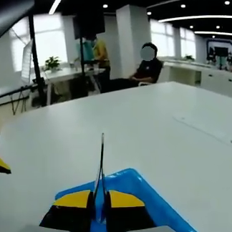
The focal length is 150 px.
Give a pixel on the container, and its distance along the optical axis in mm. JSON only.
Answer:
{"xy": [160, 210], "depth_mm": 161}

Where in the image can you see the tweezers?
(101, 160)

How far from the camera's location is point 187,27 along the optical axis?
5.276 meters

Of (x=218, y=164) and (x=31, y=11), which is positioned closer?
(x=218, y=164)

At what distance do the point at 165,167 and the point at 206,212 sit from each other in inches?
5.26

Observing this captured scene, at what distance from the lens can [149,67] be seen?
204.6 centimetres

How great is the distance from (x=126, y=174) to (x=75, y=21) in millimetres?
2001

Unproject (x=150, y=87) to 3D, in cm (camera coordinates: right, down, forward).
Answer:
(22.8, -18.2, 95.7)

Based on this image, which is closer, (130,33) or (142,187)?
(142,187)

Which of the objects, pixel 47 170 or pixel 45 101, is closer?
pixel 47 170

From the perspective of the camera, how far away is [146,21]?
3624mm

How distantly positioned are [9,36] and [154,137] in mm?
4524

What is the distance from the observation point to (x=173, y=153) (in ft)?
1.094

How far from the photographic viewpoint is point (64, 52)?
3914 millimetres

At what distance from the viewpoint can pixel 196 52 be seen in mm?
5738

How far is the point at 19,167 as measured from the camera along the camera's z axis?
0.286 meters

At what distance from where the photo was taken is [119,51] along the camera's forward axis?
455.4 cm

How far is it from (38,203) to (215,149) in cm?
41.4

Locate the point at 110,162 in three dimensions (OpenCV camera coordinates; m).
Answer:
(-0.010, 0.100, 0.314)
